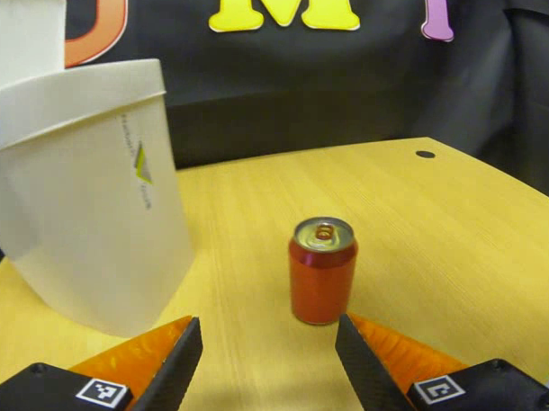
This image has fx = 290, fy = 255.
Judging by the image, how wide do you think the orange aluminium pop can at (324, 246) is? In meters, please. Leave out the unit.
0.055
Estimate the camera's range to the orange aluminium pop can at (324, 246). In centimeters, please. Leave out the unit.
22.9
